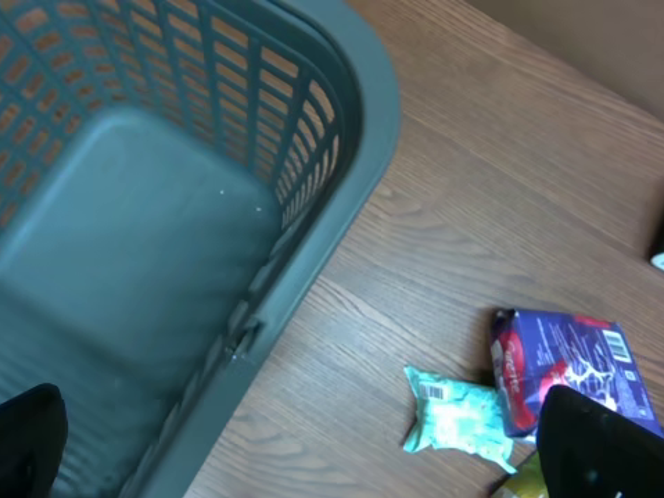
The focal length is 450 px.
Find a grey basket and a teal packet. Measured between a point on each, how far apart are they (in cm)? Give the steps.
Grey basket: pixel (121, 153), depth ≈ 47.8 cm
Teal packet: pixel (460, 423), depth ≈ 44.0 cm
Gap in the image plane ≈ 44.3 cm
Depth gap = 47.8 - 44.0 = 3.8 cm
Total distance = √(gap in the image plane² + depth gap²) = √(44.3² + 3.8²) = 44.5 cm
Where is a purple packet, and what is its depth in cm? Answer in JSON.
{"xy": [552, 347], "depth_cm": 42.2}
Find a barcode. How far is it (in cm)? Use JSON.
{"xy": [614, 339], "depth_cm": 43.9}
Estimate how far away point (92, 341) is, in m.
0.455
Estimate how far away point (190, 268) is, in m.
0.471
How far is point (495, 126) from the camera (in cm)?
52.5
